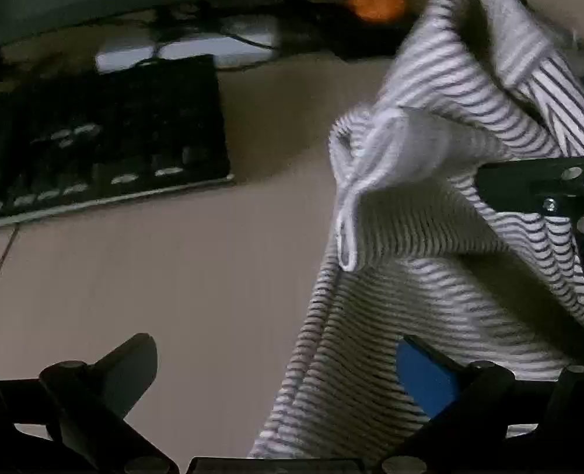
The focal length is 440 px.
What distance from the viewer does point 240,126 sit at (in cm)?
31.4

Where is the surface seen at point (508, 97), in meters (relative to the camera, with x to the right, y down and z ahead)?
(0.071, -0.045, 0.125)

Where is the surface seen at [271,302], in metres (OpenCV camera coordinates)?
(-0.010, 0.031, 0.207)

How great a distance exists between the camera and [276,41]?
0.390 meters

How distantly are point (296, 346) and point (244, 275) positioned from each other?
5.4 centimetres

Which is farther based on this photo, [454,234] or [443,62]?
[454,234]

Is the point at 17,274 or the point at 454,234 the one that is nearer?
the point at 454,234

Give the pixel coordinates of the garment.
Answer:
(449, 177)

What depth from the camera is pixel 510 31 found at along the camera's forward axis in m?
0.119

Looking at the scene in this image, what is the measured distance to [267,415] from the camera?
16.7 centimetres

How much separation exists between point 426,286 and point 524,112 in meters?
0.086

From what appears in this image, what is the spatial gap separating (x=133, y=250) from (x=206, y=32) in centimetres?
25.3

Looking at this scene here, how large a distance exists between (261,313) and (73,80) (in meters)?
0.234

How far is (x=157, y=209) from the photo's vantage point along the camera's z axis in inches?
10.01

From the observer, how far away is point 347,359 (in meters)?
0.165

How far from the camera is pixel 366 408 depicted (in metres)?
0.152

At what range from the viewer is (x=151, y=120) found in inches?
10.30
